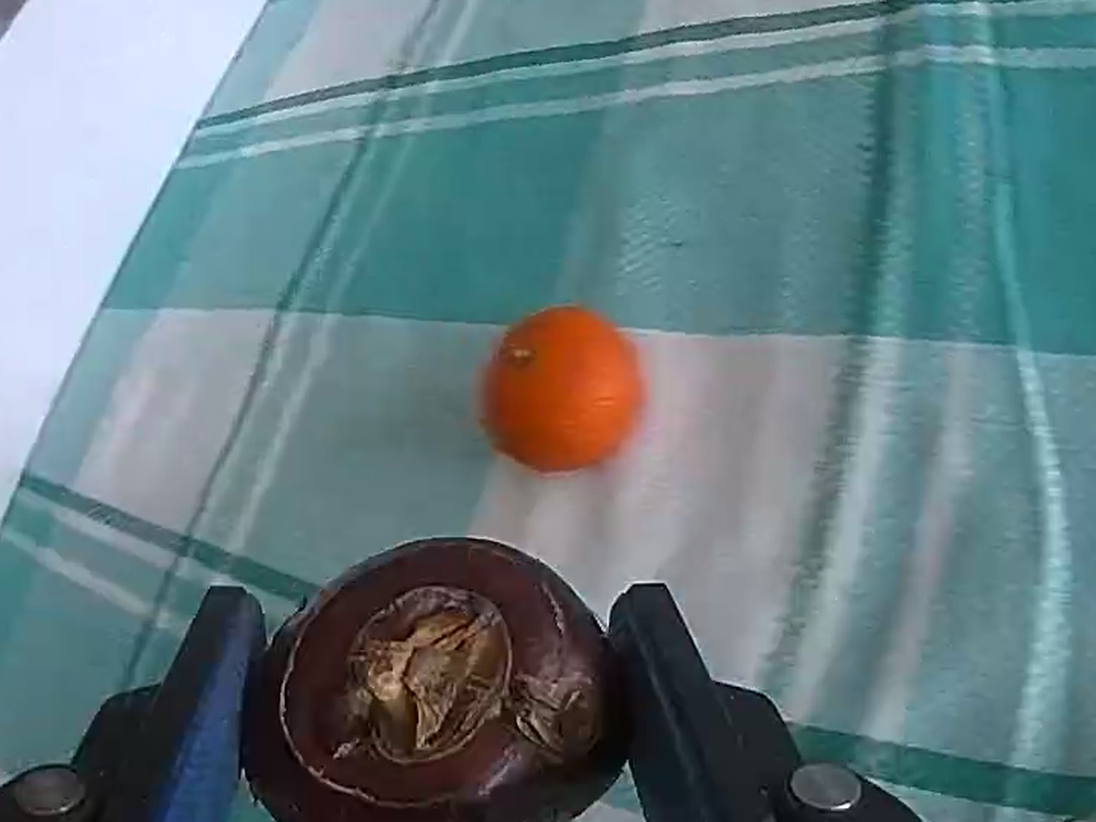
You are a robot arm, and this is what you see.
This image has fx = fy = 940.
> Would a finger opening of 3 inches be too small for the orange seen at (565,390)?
no
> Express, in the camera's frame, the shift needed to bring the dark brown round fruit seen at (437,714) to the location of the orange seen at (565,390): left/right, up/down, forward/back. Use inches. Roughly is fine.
right by 1 inch, up by 1 inch, forward by 3 inches
